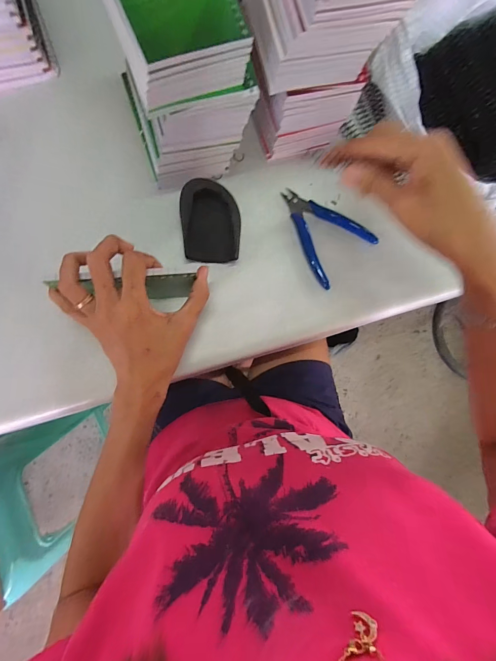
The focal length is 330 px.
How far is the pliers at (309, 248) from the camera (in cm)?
40.4
